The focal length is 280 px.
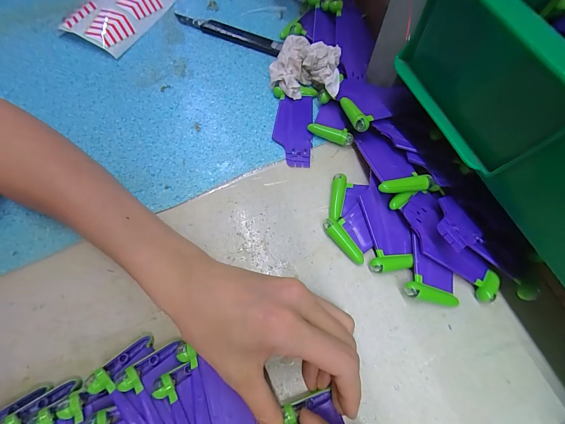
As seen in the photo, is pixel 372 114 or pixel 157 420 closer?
pixel 157 420

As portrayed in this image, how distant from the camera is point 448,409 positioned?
19.1cm

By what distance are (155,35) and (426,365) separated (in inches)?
16.84

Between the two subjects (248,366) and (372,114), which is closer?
(248,366)

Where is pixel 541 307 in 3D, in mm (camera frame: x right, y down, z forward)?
(199, 73, 213)

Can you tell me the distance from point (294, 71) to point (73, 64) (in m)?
0.246

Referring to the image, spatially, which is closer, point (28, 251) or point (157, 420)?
point (157, 420)

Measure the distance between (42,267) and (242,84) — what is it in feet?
0.822

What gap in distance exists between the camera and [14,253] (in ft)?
0.750

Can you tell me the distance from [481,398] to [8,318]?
1.154ft

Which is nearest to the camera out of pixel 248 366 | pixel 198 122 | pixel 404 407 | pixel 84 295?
pixel 248 366

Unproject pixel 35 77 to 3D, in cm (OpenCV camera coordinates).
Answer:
(-26.5, -14.4, 29.7)

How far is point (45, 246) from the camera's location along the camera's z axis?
23.3 centimetres

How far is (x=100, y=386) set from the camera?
0.585 feet

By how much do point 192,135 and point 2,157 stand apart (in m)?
0.138

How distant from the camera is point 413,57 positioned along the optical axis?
0.684 feet

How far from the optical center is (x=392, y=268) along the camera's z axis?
8.69 inches

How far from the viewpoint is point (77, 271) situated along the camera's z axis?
225 millimetres

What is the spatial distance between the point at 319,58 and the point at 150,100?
17.8 centimetres

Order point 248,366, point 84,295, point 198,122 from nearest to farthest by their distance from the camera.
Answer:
point 248,366 < point 84,295 < point 198,122

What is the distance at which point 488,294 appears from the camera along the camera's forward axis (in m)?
0.209

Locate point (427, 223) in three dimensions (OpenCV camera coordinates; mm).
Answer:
(116, 9, 221)

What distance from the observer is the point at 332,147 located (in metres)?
0.271
